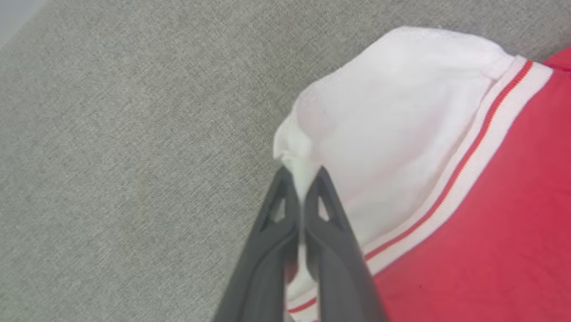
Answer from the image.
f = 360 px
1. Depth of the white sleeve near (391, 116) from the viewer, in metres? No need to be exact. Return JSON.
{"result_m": 0.17}
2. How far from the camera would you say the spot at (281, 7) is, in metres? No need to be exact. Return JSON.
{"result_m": 0.20}
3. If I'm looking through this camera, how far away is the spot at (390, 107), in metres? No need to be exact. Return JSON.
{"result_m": 0.17}
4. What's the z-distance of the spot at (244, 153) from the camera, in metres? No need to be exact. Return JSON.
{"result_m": 0.20}
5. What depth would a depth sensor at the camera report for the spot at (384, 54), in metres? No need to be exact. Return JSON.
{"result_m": 0.17}
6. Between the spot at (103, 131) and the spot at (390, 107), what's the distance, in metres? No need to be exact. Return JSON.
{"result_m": 0.16}
